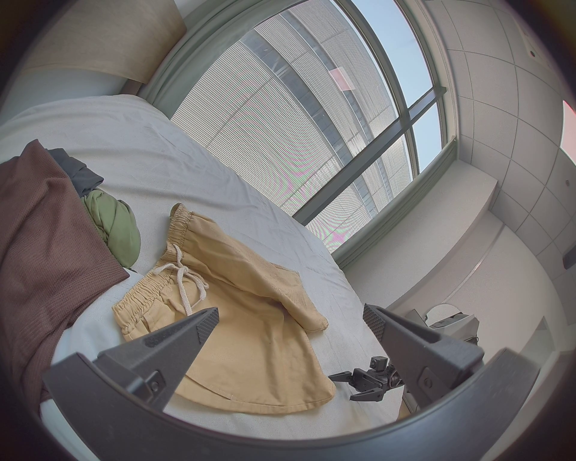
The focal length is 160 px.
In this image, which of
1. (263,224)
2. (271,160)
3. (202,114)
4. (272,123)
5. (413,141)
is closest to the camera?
(263,224)

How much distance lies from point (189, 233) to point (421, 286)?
2.708 meters

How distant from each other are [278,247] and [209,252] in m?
0.402

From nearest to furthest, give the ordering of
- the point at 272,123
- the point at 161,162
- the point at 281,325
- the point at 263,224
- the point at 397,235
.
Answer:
the point at 281,325
the point at 161,162
the point at 263,224
the point at 272,123
the point at 397,235

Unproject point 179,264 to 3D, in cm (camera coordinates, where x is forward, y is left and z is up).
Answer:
(20.3, 16.2, -5.1)

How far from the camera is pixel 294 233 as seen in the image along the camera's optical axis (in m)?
0.989

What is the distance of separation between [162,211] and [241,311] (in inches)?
10.26

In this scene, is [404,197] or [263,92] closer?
[263,92]

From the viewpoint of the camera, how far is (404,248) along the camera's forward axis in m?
1.729

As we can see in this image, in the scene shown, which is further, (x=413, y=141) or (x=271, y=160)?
(x=413, y=141)

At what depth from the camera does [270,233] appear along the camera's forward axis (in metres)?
0.682

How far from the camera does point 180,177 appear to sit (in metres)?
0.401

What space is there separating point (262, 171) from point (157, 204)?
1.016 m

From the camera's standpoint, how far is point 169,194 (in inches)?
12.57

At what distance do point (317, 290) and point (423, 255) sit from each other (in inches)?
71.56

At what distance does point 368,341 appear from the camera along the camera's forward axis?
0.601m

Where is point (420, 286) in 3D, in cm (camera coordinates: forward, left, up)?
(173.2, -191.8, -79.5)

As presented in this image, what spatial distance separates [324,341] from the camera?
38.4cm

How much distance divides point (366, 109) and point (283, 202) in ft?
3.951

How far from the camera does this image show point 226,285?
0.849 ft

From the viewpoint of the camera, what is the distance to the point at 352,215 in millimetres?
1733

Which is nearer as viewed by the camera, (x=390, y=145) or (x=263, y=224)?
(x=263, y=224)

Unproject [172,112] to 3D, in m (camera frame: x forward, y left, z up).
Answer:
(0.641, 0.680, 0.701)
